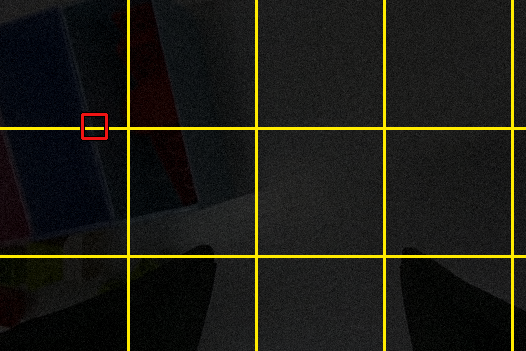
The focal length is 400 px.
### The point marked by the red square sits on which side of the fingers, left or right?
left

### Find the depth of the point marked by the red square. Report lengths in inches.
11.8 inches

